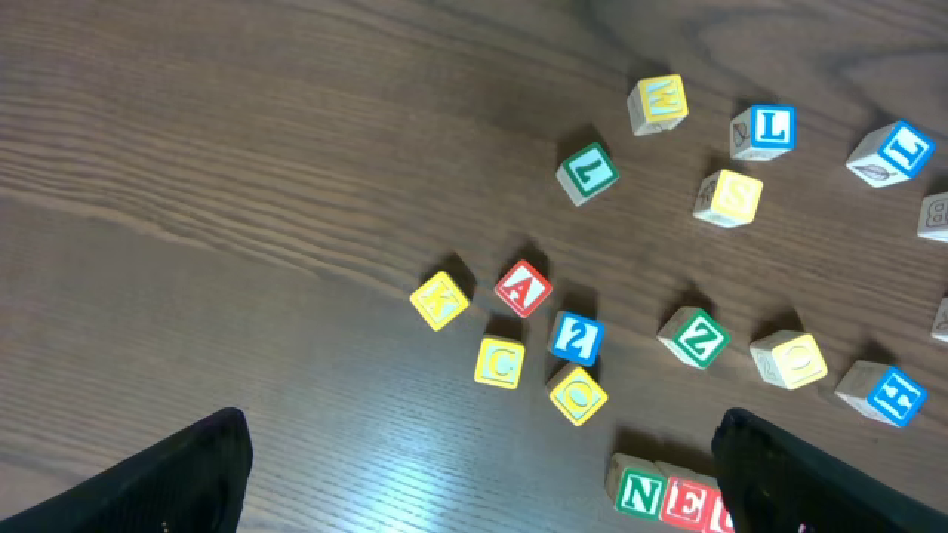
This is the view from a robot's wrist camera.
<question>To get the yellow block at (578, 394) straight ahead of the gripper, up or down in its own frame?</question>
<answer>down</answer>
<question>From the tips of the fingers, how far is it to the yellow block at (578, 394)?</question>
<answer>24.2 cm</answer>
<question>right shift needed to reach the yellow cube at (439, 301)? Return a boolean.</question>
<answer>false</answer>
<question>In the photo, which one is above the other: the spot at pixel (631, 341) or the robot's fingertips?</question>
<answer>the spot at pixel (631, 341)</answer>
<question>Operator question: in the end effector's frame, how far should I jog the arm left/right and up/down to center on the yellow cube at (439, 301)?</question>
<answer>left: 2.6 cm, then down: 9.3 cm</answer>
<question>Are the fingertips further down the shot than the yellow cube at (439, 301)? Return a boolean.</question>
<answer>true</answer>
